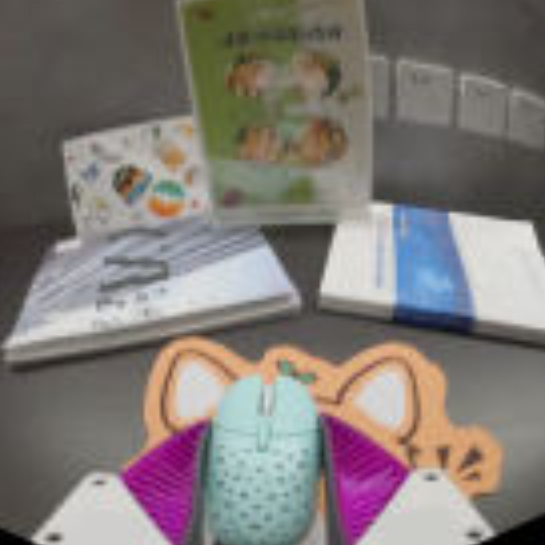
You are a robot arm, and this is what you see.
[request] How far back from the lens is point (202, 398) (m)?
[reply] 0.249 m.
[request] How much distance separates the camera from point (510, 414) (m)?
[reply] 0.222 m.
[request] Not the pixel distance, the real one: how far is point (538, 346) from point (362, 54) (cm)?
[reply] 37.0 cm.
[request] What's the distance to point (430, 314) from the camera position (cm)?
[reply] 30.1 cm.
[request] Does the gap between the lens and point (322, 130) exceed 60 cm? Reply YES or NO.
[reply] NO.
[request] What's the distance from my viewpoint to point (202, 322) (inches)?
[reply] 12.2 in.
